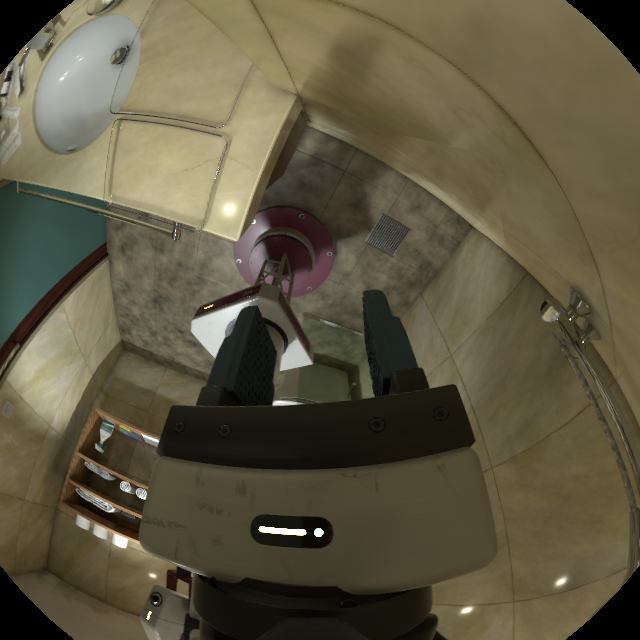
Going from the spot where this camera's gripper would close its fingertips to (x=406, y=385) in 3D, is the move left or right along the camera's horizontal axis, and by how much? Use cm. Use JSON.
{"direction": "right", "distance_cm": 3.0}

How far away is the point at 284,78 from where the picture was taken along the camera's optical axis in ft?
0.642

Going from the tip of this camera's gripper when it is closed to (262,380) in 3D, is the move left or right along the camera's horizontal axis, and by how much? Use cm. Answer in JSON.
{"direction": "left", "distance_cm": 2.5}

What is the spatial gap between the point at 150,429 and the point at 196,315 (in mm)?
1635

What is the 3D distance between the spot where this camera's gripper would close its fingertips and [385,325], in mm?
47

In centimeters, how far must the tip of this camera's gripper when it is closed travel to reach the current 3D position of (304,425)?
7.4

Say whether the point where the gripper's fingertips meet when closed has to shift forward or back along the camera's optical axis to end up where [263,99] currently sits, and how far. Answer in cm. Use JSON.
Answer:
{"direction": "forward", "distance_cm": 14.1}

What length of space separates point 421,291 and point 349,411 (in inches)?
61.98

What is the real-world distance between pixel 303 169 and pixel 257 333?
45.68 inches

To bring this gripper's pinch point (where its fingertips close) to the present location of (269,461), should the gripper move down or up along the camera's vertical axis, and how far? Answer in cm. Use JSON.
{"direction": "down", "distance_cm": 3.4}

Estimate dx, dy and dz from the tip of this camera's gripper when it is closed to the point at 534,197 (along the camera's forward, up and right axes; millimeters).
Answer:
(1, 109, 188)

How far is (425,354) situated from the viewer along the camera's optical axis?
128.3 centimetres

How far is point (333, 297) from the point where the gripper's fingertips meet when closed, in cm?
139.8

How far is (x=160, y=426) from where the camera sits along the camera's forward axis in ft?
5.375

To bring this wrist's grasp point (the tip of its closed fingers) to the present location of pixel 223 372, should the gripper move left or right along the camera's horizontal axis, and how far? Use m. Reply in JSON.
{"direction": "left", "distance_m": 0.035}

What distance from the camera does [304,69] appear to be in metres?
0.144

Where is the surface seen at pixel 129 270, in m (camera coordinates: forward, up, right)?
(1.338, 0.353, -1.360)

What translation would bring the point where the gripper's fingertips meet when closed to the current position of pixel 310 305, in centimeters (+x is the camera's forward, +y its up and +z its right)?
(143.0, 9.6, -5.9)

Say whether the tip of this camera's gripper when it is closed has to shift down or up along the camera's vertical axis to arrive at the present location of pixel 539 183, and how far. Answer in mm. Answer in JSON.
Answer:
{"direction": "up", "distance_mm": 101}

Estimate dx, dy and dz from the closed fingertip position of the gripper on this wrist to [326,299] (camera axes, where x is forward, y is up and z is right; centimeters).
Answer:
(139.8, 13.2, 4.4)
